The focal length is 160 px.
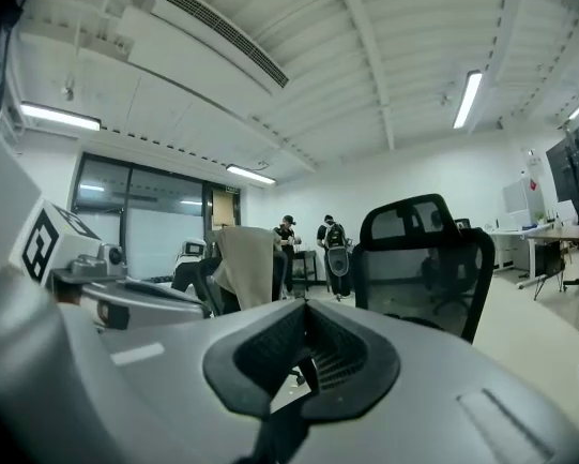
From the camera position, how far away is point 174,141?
91.49 inches

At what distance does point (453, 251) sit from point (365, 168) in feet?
10.624

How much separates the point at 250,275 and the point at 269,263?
0.113 meters

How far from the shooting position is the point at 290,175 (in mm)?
4132

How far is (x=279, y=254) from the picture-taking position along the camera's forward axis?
3.094 ft

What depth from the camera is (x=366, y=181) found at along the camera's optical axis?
9.901ft

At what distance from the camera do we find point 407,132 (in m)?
2.280

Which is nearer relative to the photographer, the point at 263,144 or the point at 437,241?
the point at 437,241

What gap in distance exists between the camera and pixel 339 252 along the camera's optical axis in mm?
2514

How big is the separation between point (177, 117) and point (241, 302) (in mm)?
2623

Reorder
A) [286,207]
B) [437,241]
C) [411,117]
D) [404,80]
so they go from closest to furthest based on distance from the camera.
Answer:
[437,241], [404,80], [411,117], [286,207]

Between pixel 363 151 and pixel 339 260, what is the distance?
7.951 feet

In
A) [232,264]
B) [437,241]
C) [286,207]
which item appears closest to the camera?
[437,241]

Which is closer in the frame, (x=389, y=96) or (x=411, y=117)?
(x=389, y=96)

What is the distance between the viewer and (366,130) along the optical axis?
2381mm

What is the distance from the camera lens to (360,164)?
10.159ft

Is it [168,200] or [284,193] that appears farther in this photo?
[284,193]

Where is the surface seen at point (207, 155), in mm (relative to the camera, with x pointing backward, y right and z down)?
(-2941, -1710, -1510)

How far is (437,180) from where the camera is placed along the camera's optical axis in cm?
219.0

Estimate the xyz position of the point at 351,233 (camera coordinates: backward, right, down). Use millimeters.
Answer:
(-3177, 1278, 32)

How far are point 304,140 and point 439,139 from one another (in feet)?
9.027

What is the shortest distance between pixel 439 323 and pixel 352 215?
3.030 meters

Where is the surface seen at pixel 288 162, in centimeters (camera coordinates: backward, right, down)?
(-349.9, -4.4, -159.0)
